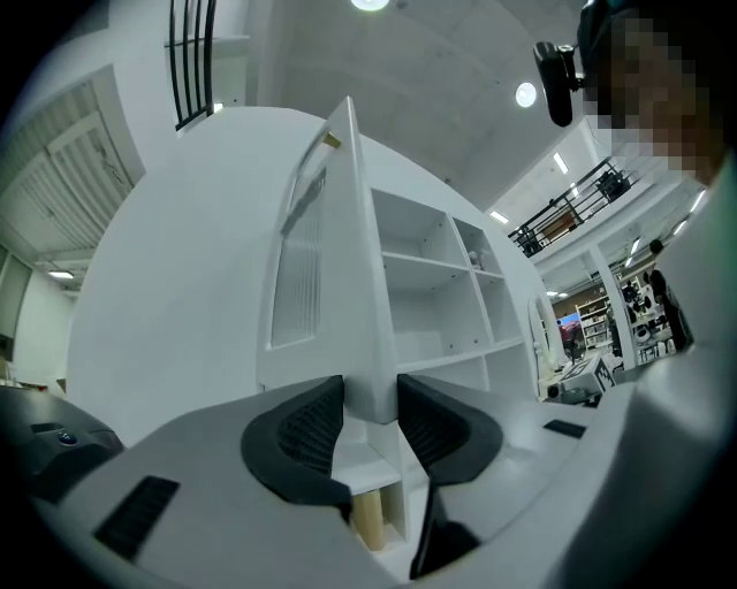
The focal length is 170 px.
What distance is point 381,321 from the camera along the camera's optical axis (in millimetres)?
114

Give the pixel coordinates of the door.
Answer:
(310, 253)

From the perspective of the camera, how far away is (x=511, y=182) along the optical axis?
3602 mm

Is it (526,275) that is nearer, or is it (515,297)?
(515,297)

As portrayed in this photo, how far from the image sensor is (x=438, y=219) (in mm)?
798

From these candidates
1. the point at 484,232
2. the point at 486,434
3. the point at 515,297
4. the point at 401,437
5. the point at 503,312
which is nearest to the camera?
the point at 486,434

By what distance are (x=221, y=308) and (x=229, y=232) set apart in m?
0.344

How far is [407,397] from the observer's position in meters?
0.097

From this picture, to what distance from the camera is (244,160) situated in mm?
798

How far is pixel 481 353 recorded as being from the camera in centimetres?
49.7

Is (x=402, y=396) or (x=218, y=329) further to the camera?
(x=218, y=329)

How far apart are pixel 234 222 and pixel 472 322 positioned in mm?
1107

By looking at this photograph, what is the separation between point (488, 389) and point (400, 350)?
2.036 feet

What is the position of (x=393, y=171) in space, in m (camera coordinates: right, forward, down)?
(0.212, 1.275, -1.017)

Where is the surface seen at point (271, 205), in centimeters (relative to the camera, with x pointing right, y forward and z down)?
(-47.6, 73.8, -43.3)

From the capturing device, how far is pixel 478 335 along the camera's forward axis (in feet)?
1.942

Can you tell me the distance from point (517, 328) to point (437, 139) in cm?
515.1

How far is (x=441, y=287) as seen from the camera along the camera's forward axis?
78.2 cm
